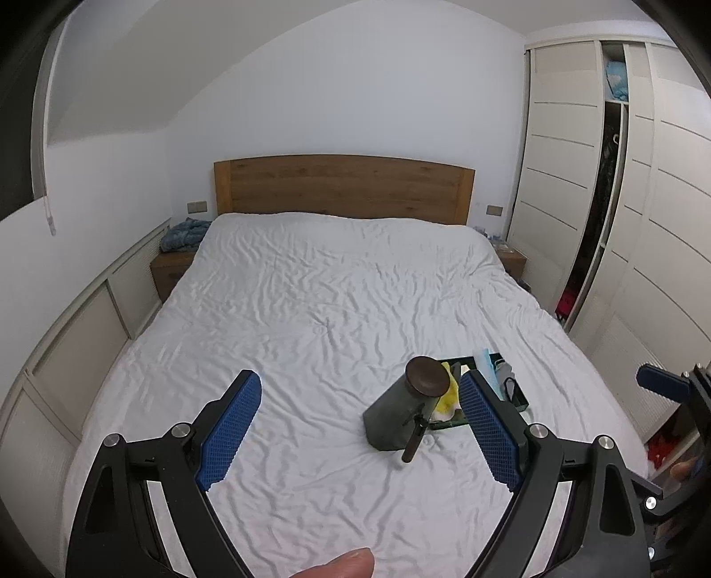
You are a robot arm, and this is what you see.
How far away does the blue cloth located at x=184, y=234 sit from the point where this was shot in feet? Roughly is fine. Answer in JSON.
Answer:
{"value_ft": 5}
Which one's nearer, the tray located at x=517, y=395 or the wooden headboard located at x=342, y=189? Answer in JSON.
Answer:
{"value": "tray"}
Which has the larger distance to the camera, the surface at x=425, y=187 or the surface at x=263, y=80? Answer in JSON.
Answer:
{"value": "surface at x=425, y=187"}
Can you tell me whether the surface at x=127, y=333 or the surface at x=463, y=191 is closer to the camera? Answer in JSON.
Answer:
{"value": "surface at x=127, y=333"}
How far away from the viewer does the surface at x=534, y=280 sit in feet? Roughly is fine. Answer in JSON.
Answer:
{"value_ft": 6}
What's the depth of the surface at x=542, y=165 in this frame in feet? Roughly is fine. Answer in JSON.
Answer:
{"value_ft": 5}
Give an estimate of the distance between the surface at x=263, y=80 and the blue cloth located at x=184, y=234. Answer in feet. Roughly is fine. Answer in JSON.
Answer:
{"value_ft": 4}
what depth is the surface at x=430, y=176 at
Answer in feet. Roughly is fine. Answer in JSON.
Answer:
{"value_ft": 6}
